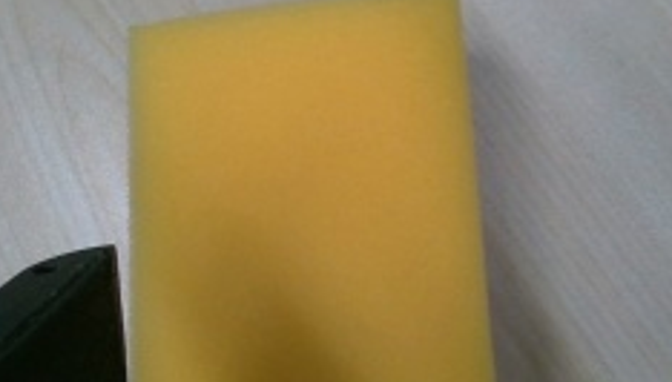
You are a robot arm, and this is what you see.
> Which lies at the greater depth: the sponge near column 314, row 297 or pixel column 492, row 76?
pixel column 492, row 76
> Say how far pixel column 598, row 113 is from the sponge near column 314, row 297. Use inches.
3.2
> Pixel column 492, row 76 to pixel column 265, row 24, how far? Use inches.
2.3
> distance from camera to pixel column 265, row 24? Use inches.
5.0
